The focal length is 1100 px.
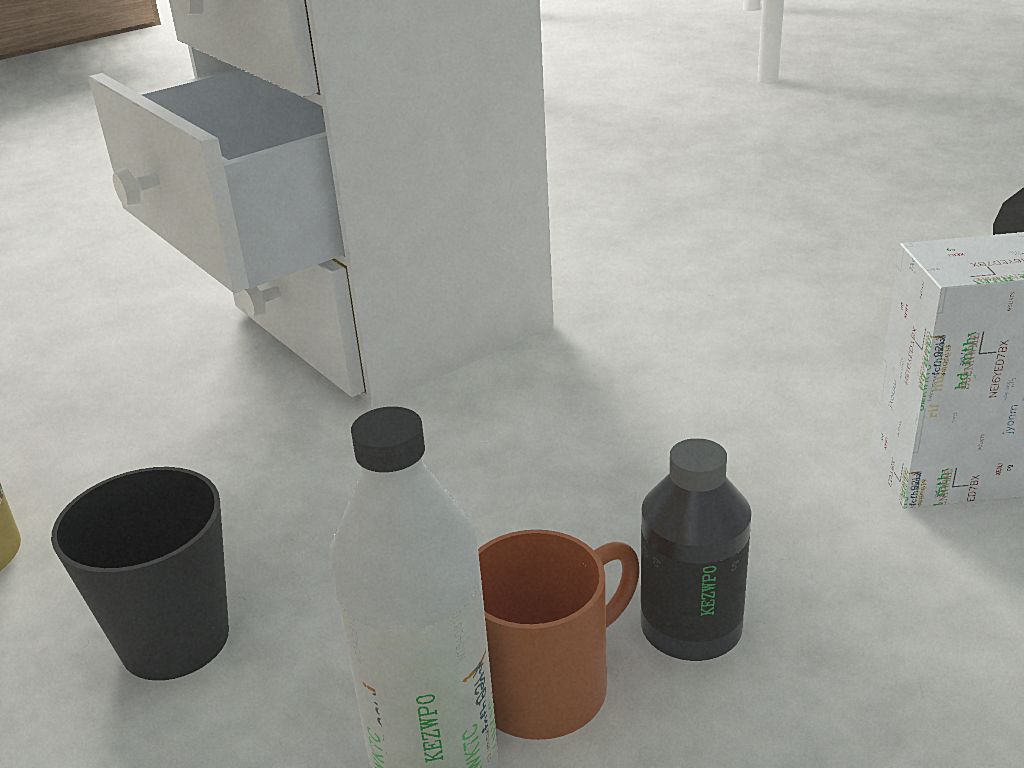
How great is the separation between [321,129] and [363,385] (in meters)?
0.257

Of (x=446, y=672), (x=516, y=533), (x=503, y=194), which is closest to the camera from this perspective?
(x=446, y=672)

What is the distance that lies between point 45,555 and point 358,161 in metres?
0.340

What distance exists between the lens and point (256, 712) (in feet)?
2.002

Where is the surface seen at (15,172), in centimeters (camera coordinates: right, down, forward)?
(-61.2, -26.1, 135.5)

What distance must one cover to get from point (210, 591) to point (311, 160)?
30.6cm

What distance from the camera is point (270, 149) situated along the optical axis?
0.741 metres

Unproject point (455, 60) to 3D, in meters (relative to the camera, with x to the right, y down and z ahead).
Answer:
(-0.040, -0.230, 0.783)

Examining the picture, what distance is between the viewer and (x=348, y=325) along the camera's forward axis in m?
0.831

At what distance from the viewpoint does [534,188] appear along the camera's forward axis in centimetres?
87.8

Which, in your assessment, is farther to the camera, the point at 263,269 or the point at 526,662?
the point at 263,269

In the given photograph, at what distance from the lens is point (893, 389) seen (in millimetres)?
721

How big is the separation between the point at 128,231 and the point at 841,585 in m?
0.850

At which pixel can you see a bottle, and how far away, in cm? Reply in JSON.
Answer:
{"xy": [694, 555], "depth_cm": 58.1}

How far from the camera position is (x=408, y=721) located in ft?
1.681

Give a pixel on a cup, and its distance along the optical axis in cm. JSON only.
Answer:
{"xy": [159, 596], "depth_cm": 59.0}

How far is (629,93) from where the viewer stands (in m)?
1.475

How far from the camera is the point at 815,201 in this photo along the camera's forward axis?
1.145m

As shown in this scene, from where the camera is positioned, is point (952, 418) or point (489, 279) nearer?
point (952, 418)
